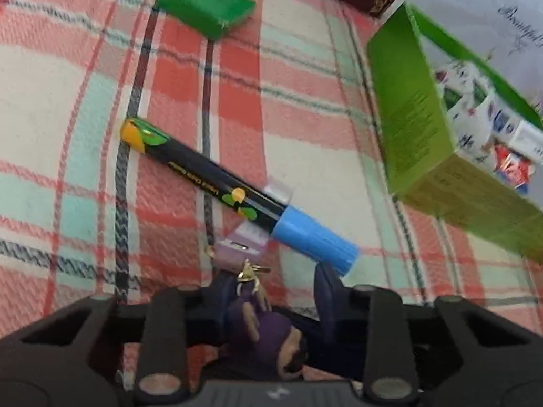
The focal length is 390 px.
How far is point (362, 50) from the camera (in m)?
0.401
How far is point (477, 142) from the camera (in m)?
0.314
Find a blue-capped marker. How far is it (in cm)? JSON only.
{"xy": [286, 224], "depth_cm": 18.7}
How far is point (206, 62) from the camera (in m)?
0.267
